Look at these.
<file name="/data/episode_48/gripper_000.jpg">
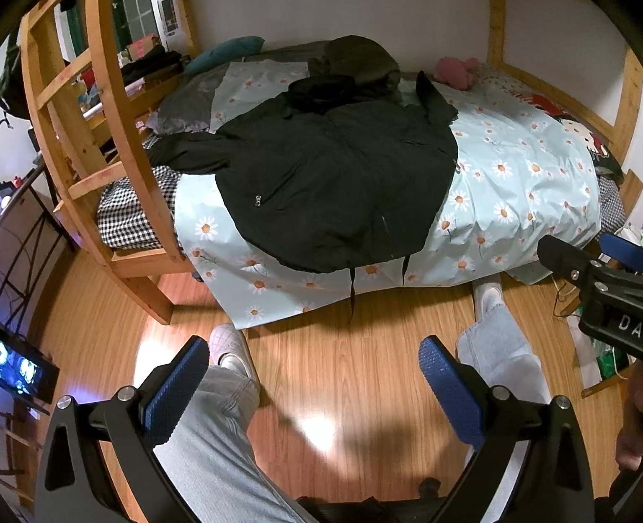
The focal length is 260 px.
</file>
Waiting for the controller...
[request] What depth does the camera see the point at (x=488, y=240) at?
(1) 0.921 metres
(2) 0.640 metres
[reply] 2
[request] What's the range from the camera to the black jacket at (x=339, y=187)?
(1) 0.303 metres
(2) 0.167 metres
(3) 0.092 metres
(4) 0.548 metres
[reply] 4
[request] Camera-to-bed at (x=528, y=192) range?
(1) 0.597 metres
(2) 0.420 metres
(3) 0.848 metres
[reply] 1
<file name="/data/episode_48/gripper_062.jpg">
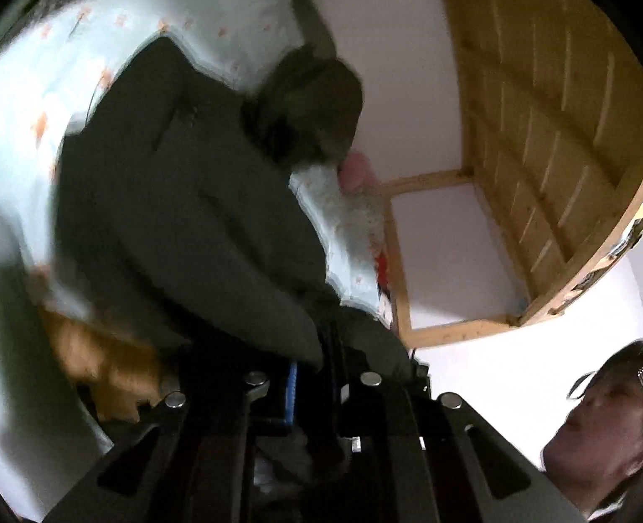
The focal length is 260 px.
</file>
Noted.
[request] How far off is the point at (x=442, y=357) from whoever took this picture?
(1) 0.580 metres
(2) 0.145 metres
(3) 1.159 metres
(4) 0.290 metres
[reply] 3
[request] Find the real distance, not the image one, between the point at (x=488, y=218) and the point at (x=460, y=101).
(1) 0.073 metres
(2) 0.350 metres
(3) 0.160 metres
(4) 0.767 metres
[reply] 4
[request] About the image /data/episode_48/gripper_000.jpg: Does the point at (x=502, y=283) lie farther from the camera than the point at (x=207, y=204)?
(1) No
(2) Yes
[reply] 2
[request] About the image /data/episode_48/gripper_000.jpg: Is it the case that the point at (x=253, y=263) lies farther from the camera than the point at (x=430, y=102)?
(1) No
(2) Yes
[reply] 1
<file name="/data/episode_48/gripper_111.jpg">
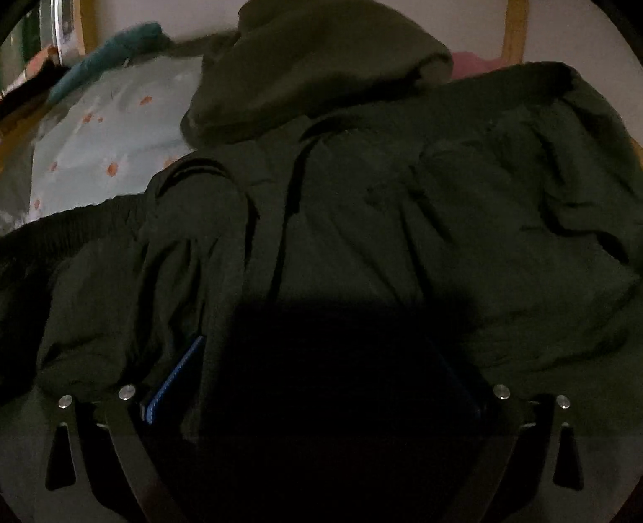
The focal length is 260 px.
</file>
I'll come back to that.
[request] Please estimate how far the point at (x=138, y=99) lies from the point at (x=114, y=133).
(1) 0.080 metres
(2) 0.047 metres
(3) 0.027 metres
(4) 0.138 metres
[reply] 1
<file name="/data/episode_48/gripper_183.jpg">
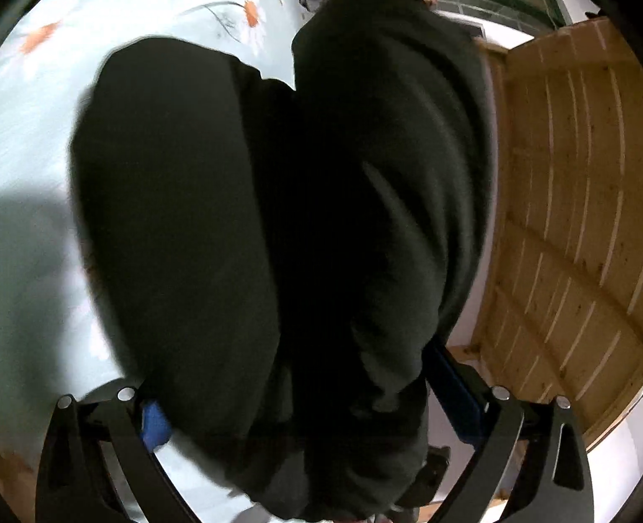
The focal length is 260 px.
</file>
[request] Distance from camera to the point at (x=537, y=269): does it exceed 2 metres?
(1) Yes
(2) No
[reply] 2
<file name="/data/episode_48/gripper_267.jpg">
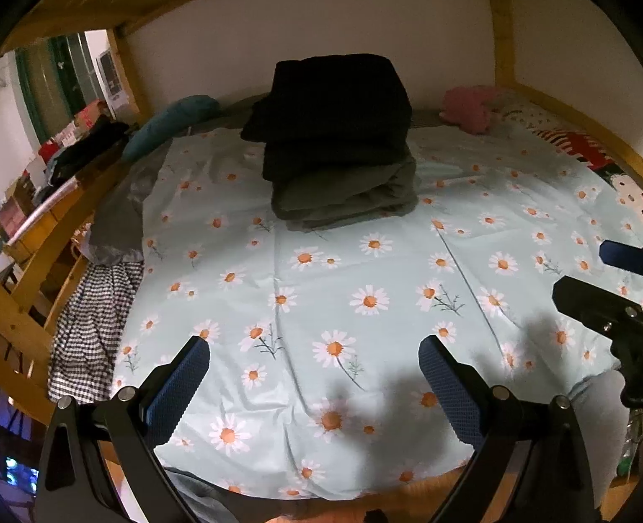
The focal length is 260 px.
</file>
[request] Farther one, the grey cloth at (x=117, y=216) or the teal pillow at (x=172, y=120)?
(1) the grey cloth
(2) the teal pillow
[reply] 2
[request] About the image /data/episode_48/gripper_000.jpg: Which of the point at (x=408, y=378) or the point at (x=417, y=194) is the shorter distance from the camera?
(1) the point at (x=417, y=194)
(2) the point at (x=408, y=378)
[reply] 1
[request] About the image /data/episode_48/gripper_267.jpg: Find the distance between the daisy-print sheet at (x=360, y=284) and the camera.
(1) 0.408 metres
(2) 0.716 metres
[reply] 1
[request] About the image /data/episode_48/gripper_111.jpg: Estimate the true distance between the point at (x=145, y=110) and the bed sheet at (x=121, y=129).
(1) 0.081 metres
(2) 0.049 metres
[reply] 2
